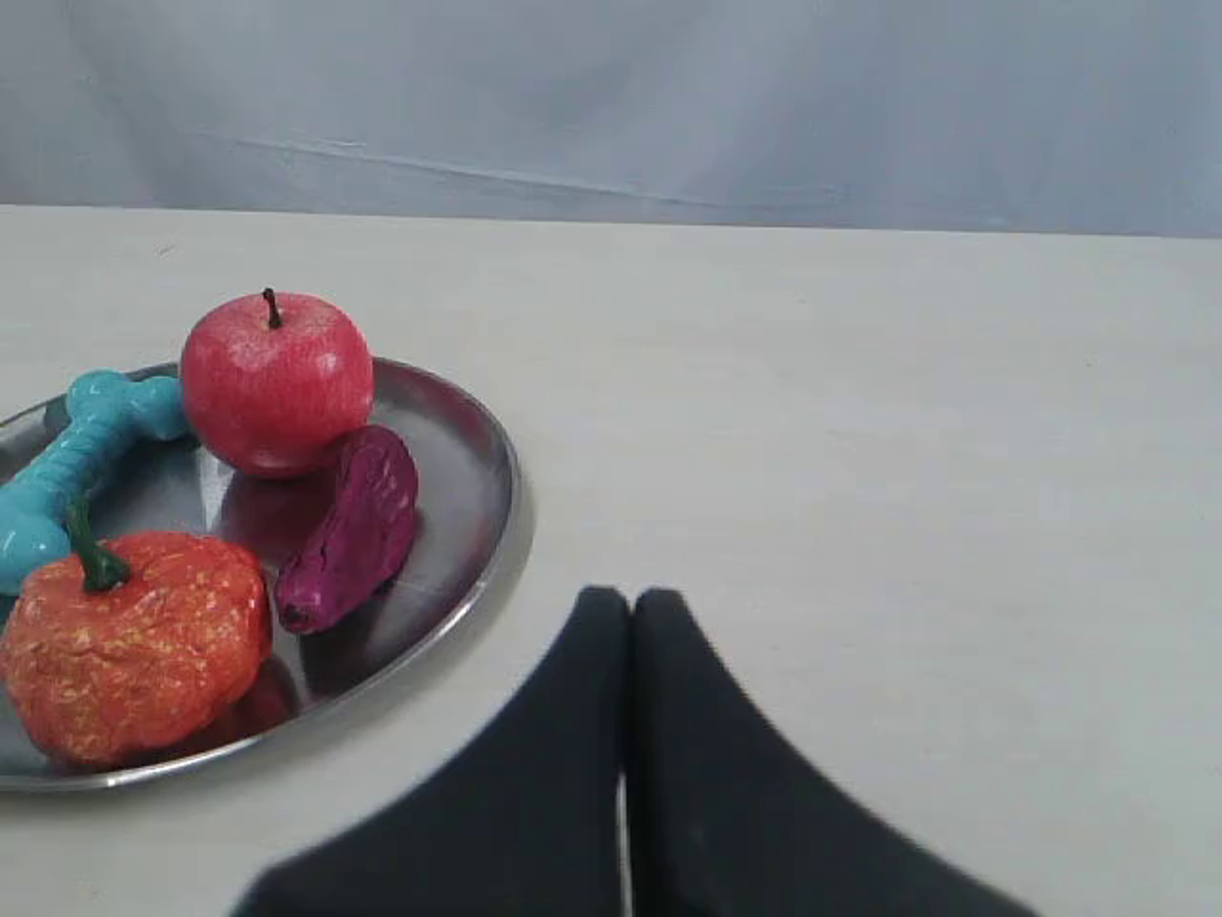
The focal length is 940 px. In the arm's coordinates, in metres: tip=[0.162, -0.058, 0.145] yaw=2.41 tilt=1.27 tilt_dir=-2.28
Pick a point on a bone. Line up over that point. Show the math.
Bone: at (75, 470)
Spot straight below the gripper: below the image
Error right in the image ≈ -0.225 m
Error up in the image ≈ 0.220 m
Image right, in the arm's axes = (cos(yaw), sin(yaw)) = (cos(2.41), sin(2.41)) = (-0.744, 0.668)
Image up, in the arm's axes = (-sin(yaw), cos(yaw)) = (-0.668, -0.744)
Move = error right × image right + error up × image up = -0.225 × (-0.744, 0.668) + 0.220 × (-0.668, -0.744) = (0.020, -0.314) m
Goal = tip + move = (0.162, -0.058) + (0.020, -0.314) = (0.182, -0.372) m
Length of the move = √(0.020² + (-0.314)²) = 0.315 m
Already lined up (within 0.02 m)? 0.315 ≥ 0.02, so no
